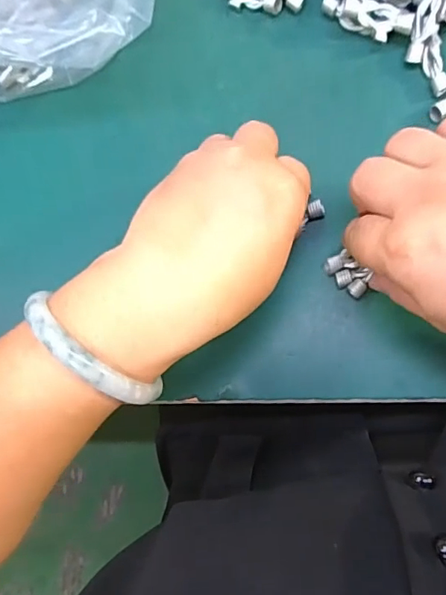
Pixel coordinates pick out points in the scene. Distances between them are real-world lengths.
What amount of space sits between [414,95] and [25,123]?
0.227 meters

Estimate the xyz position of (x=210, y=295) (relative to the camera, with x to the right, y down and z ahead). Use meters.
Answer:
(-0.005, 0.002, 0.202)

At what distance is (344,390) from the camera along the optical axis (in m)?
0.270

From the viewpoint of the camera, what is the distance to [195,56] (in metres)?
0.314

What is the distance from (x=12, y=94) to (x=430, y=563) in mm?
340

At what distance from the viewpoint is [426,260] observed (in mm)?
193

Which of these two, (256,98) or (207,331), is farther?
(256,98)

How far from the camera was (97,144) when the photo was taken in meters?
0.317

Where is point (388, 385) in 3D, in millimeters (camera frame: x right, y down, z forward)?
(95, 52, 266)

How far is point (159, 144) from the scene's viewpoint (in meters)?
0.309

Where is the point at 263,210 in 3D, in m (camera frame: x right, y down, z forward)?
(0.017, -0.032, 0.206)

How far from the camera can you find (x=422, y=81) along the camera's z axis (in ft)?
0.941

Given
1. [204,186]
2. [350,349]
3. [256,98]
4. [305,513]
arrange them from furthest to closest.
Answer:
[256,98], [350,349], [204,186], [305,513]

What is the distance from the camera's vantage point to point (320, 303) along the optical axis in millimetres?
280

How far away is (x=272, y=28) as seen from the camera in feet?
1.009

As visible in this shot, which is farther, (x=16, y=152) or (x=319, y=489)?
(x=16, y=152)

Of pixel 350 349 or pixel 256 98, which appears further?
pixel 256 98

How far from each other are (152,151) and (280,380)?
153 mm

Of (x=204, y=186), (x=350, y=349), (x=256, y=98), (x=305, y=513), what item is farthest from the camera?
(x=256, y=98)

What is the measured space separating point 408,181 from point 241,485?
7.51 inches

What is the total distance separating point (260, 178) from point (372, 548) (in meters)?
0.149

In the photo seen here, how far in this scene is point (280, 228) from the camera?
0.212 m

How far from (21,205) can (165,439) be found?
23.8 centimetres
